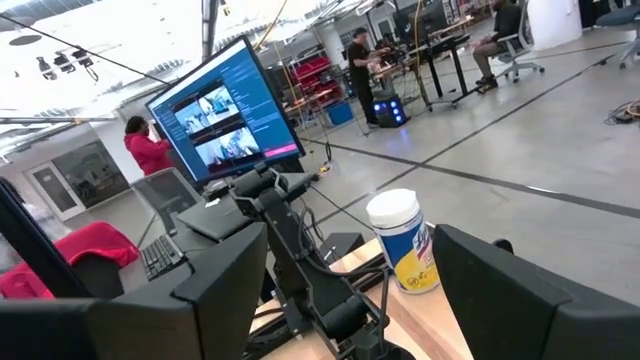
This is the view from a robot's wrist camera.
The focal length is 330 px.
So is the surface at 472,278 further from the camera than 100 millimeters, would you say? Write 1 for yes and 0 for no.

0

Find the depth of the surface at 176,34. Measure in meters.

4.40 meters

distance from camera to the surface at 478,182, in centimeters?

280 centimeters

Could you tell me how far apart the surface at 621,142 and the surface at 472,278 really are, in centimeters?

333 centimeters

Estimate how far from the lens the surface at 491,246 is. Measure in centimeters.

9 centimeters

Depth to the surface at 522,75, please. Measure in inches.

201 inches

